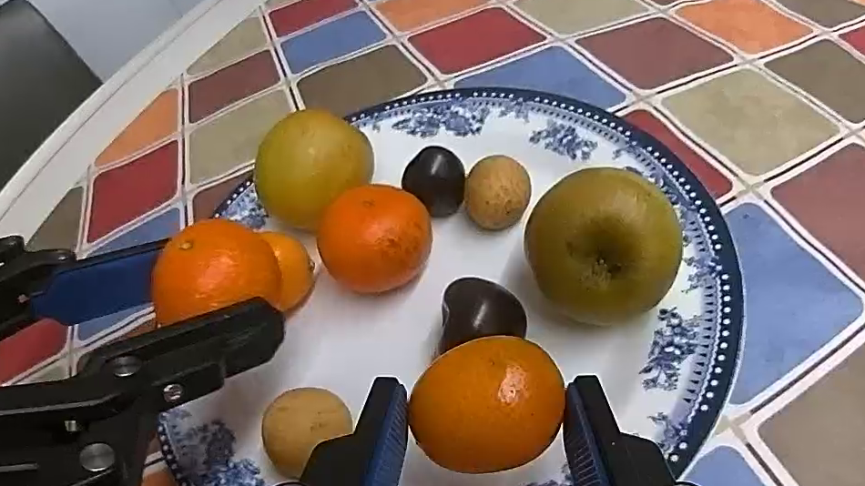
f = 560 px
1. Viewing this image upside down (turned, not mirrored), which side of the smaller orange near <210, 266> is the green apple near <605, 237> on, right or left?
left
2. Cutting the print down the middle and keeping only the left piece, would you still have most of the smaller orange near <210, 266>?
yes
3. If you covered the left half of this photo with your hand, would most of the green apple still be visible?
yes
